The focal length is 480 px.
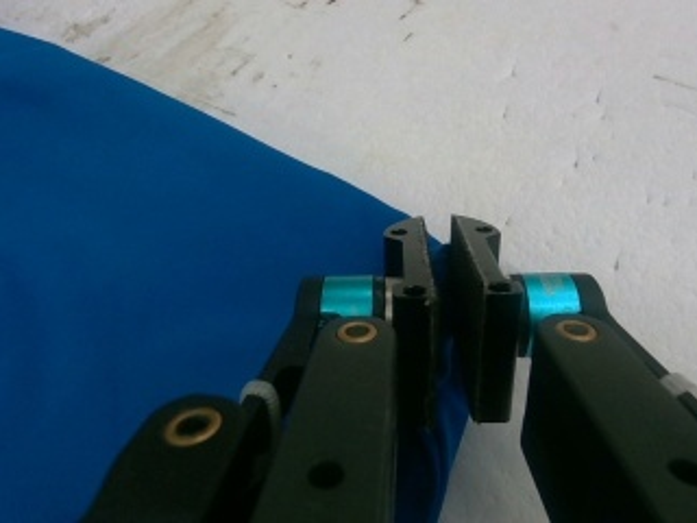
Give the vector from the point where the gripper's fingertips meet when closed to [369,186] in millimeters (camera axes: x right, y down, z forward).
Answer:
(-12, -28, 27)

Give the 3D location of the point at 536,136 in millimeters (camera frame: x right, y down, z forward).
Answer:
(56, -38, 137)

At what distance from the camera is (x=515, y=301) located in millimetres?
78

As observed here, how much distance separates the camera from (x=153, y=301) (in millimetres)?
123

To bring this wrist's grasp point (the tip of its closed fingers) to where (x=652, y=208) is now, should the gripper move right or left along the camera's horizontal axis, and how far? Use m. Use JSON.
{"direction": "right", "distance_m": 0.061}

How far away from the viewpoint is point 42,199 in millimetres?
157

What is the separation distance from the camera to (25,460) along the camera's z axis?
10.5 cm

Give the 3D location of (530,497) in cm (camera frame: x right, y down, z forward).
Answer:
(3.7, 4.8, 9.4)

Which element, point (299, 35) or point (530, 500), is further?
point (299, 35)

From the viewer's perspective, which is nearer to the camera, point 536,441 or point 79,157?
point 536,441

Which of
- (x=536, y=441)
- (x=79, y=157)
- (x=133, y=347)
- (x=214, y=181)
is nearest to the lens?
(x=536, y=441)

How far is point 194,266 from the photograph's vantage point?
5.03 inches

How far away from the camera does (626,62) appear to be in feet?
0.472

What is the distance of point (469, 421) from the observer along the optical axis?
0.090 metres

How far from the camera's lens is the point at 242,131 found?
0.156 metres

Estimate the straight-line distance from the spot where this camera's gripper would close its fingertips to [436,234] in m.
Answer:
0.016

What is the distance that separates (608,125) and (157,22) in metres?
0.185

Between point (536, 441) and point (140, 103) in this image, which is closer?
point (536, 441)

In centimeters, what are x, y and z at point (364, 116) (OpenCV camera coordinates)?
(0.6, -4.8, 15.6)

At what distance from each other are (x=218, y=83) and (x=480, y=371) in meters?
0.147

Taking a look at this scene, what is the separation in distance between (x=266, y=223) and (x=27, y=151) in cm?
10.4

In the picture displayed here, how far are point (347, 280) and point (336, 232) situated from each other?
0.034 meters

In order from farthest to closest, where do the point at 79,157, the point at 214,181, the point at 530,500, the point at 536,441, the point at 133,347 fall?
1. the point at 79,157
2. the point at 214,181
3. the point at 133,347
4. the point at 530,500
5. the point at 536,441

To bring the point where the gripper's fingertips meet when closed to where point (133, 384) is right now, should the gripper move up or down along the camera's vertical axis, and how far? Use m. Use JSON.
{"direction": "down", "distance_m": 0.021}

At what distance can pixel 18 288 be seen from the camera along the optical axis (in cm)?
13.4

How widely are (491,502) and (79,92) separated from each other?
19.2 centimetres
